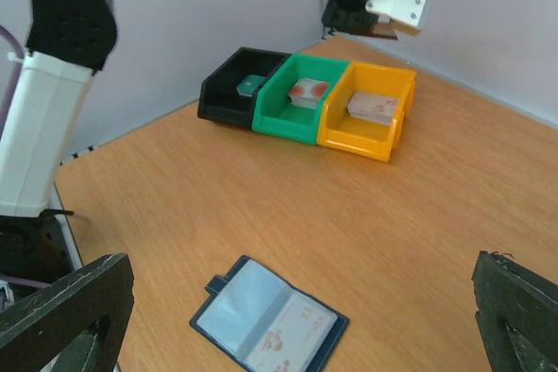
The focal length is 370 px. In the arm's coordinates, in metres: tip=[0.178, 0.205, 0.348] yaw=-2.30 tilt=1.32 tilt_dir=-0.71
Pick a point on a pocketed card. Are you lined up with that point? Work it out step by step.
Pocketed card: pixel (295, 331)
Where the gripper would land if it went straight down: below the image
Offset right in the image ≈ -0.035 m
Offset up in the image ≈ 0.123 m
Image right, in the arm's axes = (cos(yaw), sin(yaw)) = (cos(-2.30), sin(-2.30)) = (-0.666, -0.746)
Image up, in the arm's axes = (-sin(yaw), cos(yaw)) = (0.746, -0.666)
Move = offset right × image right + offset up × image up = -0.035 × (-0.666, -0.746) + 0.123 × (0.746, -0.666) = (0.115, -0.056) m
Target = tip + move = (0.178, 0.205) + (0.115, -0.056) = (0.293, 0.149) m
Distance to move = √(0.115² + (-0.056)²) = 0.128 m
Lined up (within 0.02 m)? 0.128 ≥ 0.02, so no
